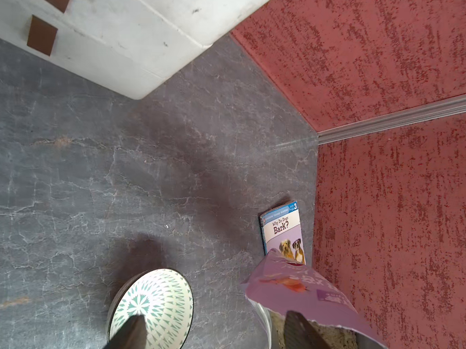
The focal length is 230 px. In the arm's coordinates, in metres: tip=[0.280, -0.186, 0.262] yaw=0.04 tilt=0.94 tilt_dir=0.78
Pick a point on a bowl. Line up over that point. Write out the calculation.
Bowl: pixel (157, 294)
Spot straight below the gripper: (62, 258)
Offset right in the picture ≈ 0.118 m
Offset up in the picture ≈ -0.059 m
Picture right, in the arm's axes = (cos(yaw), sin(yaw)) = (cos(0.04), sin(0.04)) = (0.999, 0.040)
Picture up, in the arm's axes = (-sin(yaw), cos(yaw)) = (-0.040, 0.999)
Move = offset right · picture right + offset up · picture up = 0.118 · (0.999, 0.040) + (-0.059) · (-0.040, 0.999) = (0.120, -0.054) m
New position = tip + move = (0.280, -0.186) + (0.120, -0.054) = (0.400, -0.240) m
Length of the move = √(0.120² + (-0.054)²) = 0.132 m
Lined up before moving (within 0.02 m)? 0.132 ≥ 0.02, so no
